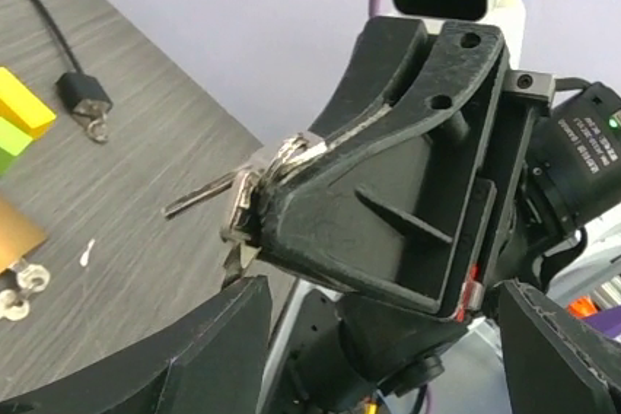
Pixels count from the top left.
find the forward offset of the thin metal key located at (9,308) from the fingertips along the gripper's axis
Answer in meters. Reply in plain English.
Roughly 0.117 m.
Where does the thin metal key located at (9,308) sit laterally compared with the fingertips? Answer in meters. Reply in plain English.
Roughly 0.227 m to the left for the thin metal key located at (9,308).
